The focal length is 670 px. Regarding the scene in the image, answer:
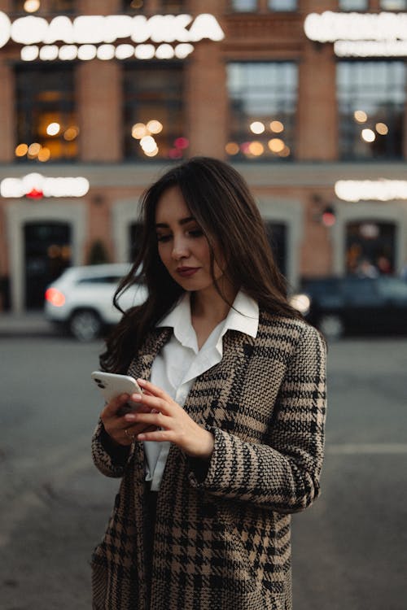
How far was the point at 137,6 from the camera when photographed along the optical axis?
2005cm

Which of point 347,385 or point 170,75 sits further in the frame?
point 170,75

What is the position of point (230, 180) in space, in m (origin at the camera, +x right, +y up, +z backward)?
(0.07, 0.34, -1.82)

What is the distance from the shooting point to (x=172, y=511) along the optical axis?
170cm

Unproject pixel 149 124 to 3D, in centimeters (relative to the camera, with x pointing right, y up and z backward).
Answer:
(-165, 552, -2044)

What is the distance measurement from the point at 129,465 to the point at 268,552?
1.42ft

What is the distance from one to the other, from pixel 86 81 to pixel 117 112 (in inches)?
50.6

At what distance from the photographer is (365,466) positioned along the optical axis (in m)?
5.78

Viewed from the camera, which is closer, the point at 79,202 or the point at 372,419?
the point at 372,419

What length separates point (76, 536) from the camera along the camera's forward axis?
4457 millimetres

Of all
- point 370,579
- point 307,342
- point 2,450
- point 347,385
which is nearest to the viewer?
point 307,342

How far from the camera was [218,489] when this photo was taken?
157cm

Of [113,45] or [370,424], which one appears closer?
[370,424]

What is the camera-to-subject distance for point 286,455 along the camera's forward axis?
1688mm

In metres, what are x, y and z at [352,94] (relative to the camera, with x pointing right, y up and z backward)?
(4.48, 6.32, -20.14)

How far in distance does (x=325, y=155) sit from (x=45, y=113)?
8611 mm

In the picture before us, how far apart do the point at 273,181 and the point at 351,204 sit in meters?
2.41

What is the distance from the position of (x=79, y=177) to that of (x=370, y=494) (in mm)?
16683

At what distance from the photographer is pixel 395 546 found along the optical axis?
4.25 m

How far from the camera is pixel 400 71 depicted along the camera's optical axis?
20047mm

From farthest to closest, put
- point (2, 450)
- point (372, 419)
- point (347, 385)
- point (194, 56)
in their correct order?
point (194, 56)
point (347, 385)
point (372, 419)
point (2, 450)

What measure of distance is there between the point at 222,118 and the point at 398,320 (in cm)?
871

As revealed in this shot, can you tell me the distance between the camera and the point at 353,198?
19984 mm
